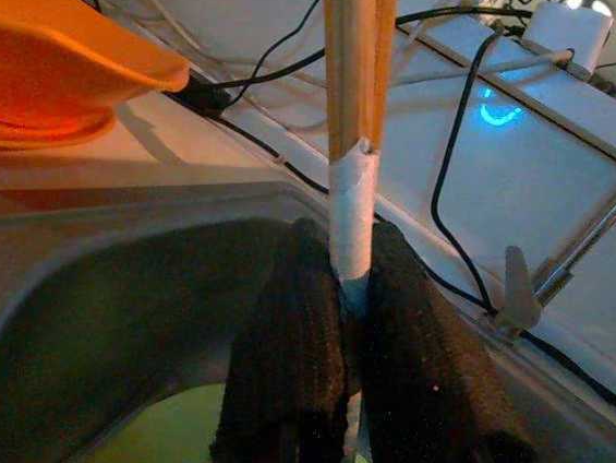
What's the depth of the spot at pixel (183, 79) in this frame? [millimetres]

248

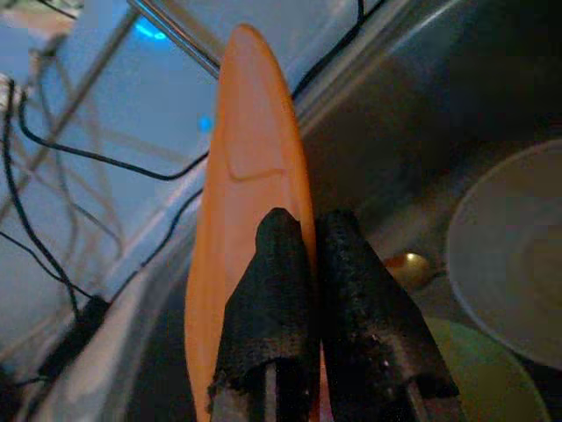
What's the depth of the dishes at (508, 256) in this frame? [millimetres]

302

